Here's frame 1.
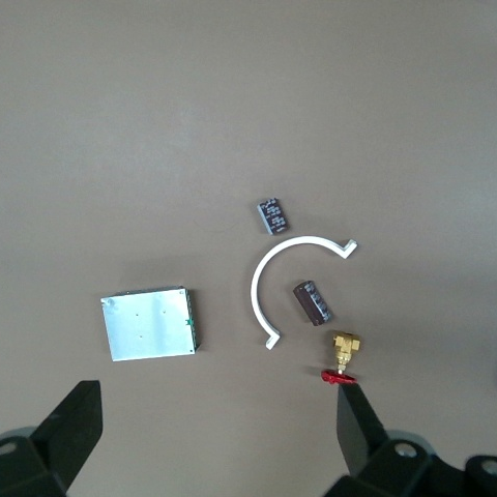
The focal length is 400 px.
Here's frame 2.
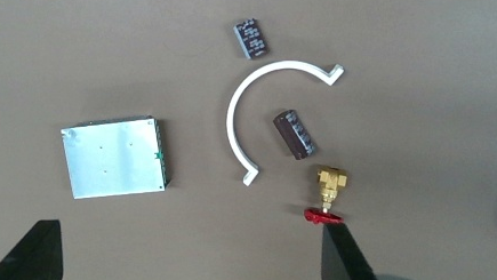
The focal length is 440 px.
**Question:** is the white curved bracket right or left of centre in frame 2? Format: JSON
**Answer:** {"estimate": "right"}

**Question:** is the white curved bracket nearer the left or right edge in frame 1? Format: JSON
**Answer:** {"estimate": "right"}

